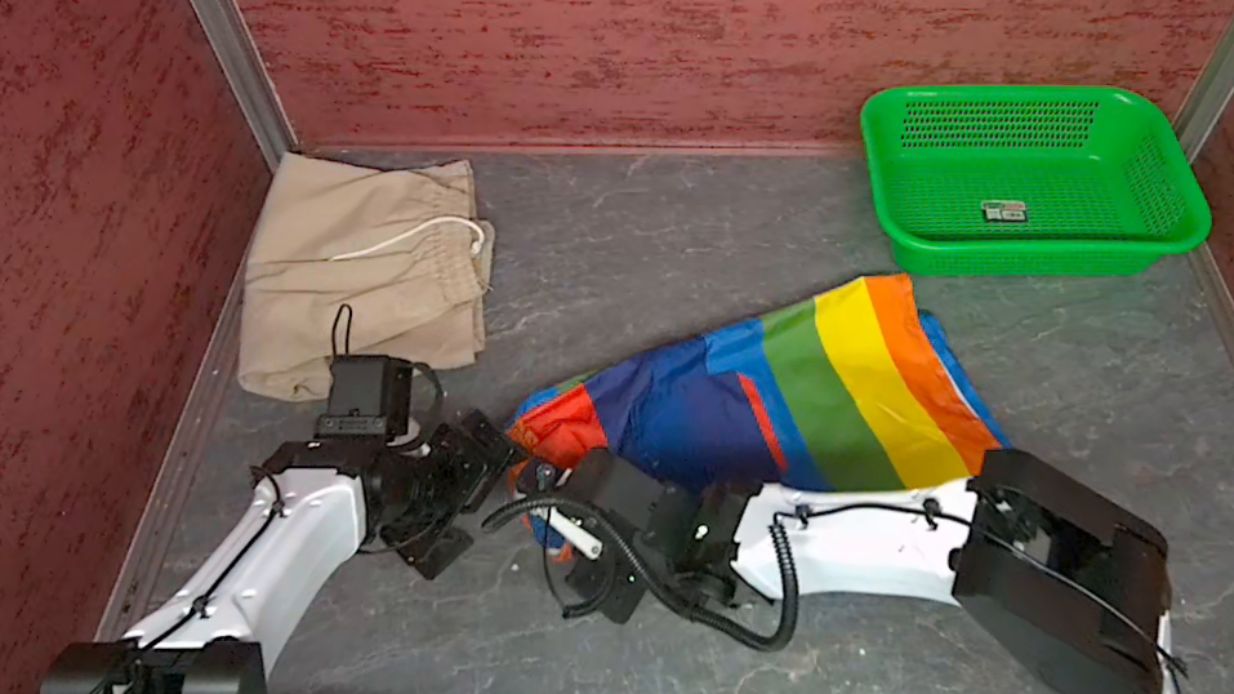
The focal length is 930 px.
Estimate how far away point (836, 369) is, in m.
1.01
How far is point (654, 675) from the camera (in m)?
0.83
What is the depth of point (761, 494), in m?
0.65
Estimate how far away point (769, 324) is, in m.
1.01
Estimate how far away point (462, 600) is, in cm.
86.9
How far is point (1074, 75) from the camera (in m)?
1.18
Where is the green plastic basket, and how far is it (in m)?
(1083, 183), 1.212 m
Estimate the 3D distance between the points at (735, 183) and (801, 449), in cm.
39.5
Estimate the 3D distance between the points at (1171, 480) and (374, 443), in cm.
78.0
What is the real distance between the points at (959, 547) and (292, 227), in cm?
88.4
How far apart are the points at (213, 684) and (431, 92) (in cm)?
87.8
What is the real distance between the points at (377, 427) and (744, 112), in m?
0.68
